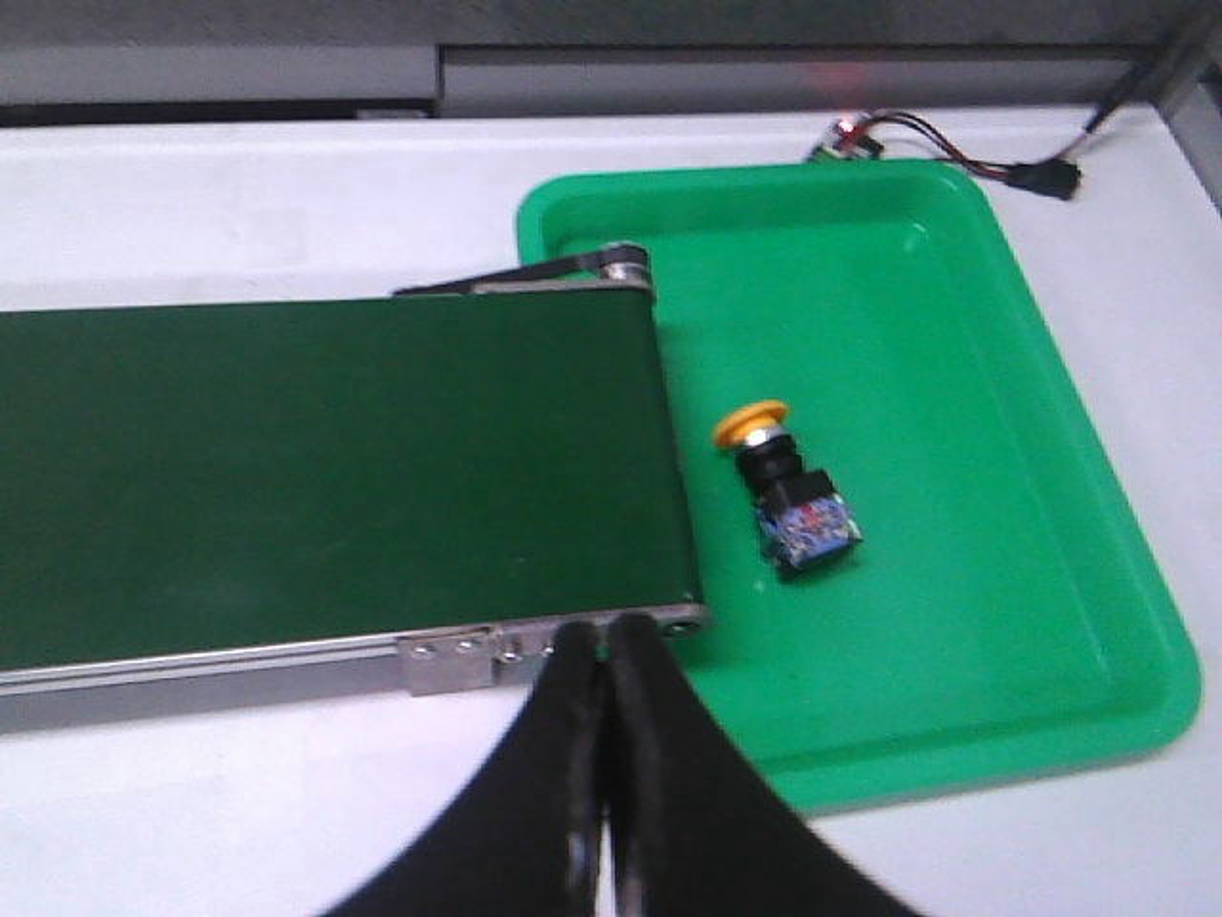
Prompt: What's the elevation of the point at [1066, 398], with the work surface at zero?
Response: 2.9 centimeters

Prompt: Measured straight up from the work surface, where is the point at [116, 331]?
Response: 7.0 centimeters

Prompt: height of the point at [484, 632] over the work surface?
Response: 6.7 centimeters

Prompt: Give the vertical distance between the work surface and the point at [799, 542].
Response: 2.9 centimeters

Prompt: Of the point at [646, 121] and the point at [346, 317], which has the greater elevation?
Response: the point at [346, 317]

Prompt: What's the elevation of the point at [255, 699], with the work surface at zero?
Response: 0.0 centimeters

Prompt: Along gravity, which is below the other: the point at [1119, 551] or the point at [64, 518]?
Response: the point at [1119, 551]

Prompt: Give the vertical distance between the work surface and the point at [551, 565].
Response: 6.8 centimeters

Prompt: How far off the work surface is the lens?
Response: 38.7 centimeters

